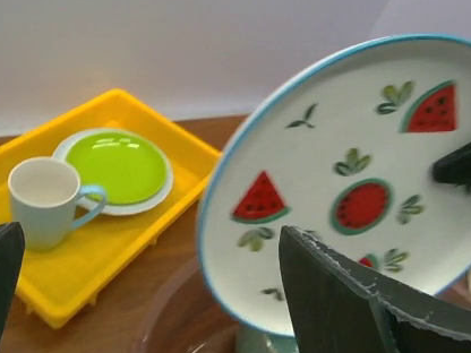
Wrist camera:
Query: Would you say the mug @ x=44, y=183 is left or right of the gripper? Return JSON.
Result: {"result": "left"}
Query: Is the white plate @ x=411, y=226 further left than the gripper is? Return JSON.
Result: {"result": false}
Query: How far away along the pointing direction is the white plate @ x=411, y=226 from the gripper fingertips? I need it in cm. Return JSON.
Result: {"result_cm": 7.8}
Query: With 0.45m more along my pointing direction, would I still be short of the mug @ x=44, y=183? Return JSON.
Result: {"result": false}
